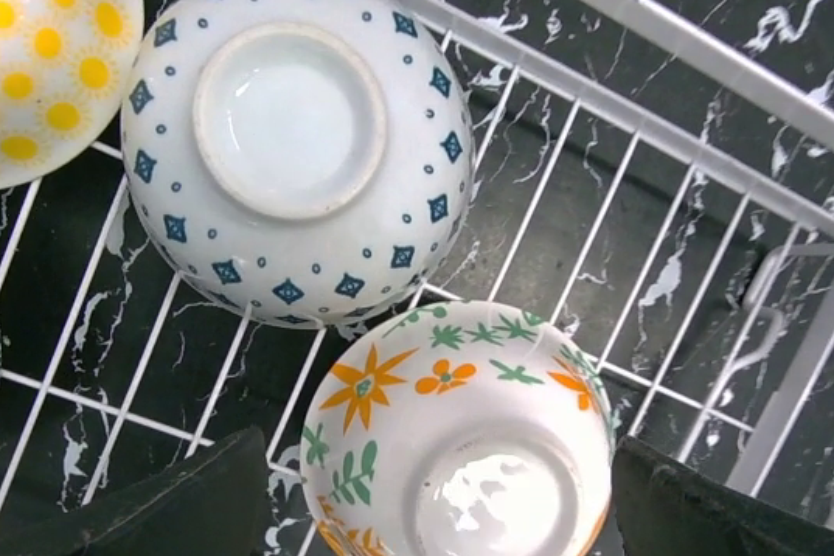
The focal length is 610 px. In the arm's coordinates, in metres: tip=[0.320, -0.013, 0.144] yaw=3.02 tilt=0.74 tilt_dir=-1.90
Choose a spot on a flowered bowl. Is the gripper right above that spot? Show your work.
Flowered bowl: pixel (460, 437)
Going straight down, the gripper lands at: (415, 412)
Offset right in the picture ≈ 0.012 m
Offset up in the picture ≈ -0.007 m
Picture right, in the arm's axes = (cos(yaw), sin(yaw)) = (cos(3.02), sin(3.02)) = (-0.993, 0.121)
Picture up, in the arm's axes = (-sin(yaw), cos(yaw)) = (-0.121, -0.993)
Move = offset right × picture right + offset up × picture up = 0.012 × (-0.993, 0.121) + (-0.007) × (-0.121, -0.993) = (-0.011, 0.008) m
New position = tip + move = (0.320, -0.013) + (-0.011, 0.008) = (0.309, -0.005) m
Distance to move = √((-0.011)² + 0.008²) = 0.014 m
Lined up (within 0.02 m)? 0.014 < 0.02, so yes
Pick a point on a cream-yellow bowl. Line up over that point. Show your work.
Cream-yellow bowl: pixel (45, 56)
Going straight down, the gripper lands at: (415, 412)
Offset right in the picture ≈ -0.102 m
Offset up in the picture ≈ 0.101 m
Picture right, in the arm's axes = (cos(yaw), sin(yaw)) = (cos(3.02), sin(3.02)) = (-0.993, 0.121)
Picture up, in the arm's axes = (-sin(yaw), cos(yaw)) = (-0.121, -0.993)
Move = offset right × picture right + offset up × picture up = -0.102 × (-0.993, 0.121) + 0.101 × (-0.121, -0.993) = (0.089, -0.113) m
New position = tip + move = (0.320, -0.013) + (0.089, -0.113) = (0.409, -0.126) m
Distance to move = √(0.089² + (-0.113)²) = 0.144 m
Lined up to begin with (within 0.02 m)? 0.144 ≥ 0.02, so no
